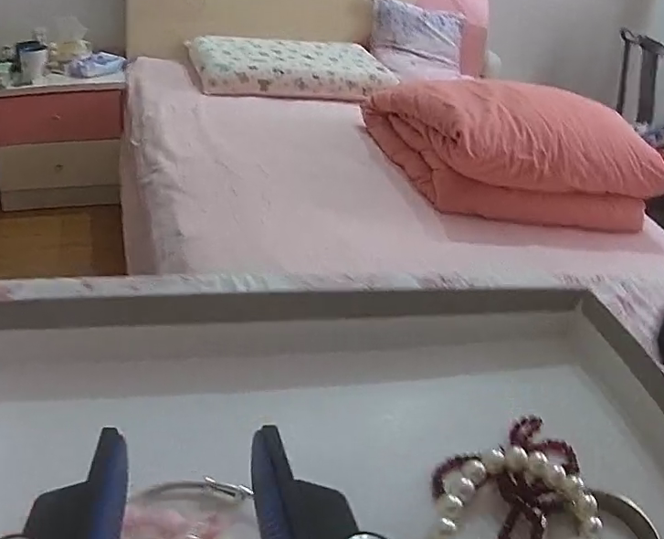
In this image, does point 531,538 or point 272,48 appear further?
point 272,48

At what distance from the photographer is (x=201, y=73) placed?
5.348 feet

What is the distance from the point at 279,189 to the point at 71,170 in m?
0.94

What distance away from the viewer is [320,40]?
2.04 metres

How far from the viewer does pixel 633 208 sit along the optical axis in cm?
130.4

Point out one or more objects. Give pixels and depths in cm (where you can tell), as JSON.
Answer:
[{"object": "pink bed", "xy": [330, 179], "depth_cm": 122.7}, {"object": "shallow white tray", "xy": [284, 343], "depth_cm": 24.6}, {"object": "white pearl bracelet", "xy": [447, 526]}, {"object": "metal cuff", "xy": [645, 526], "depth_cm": 19.6}, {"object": "dark red bead string", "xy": [531, 444]}]

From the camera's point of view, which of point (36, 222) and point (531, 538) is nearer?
point (531, 538)

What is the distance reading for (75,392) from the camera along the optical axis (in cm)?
20.5

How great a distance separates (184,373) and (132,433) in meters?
0.04

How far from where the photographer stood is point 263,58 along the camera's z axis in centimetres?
170.4

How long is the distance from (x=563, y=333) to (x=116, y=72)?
1757 millimetres

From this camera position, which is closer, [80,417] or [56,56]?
[80,417]

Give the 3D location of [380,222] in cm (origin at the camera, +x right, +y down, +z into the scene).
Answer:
(9.6, -9.2, 109.9)

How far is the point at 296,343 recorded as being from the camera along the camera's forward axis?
248mm

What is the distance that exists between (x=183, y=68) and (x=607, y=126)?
1351mm

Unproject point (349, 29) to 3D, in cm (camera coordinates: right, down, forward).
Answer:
(10.7, -92.8, 206.0)

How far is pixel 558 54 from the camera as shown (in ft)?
8.38

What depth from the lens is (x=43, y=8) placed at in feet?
5.48
